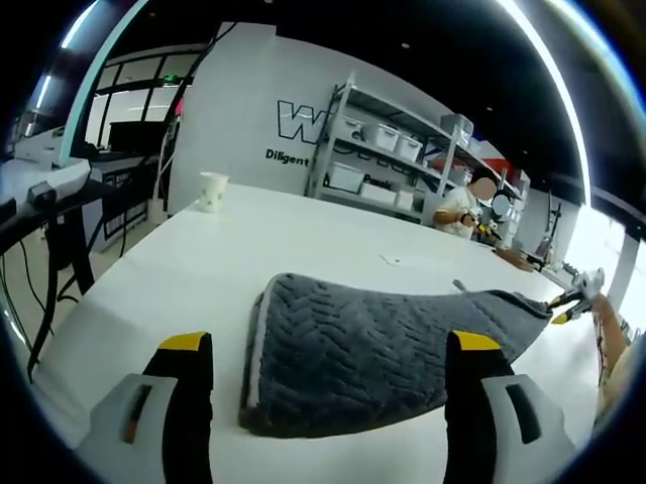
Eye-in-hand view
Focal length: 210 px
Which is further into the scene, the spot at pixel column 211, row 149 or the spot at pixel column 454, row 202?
The spot at pixel column 211, row 149.

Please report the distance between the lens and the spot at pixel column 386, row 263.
Approximately 42.8 cm.

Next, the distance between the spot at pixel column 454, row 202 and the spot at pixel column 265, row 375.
Approximately 173.0 cm.

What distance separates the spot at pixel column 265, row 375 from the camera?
Approximately 12.1 cm.

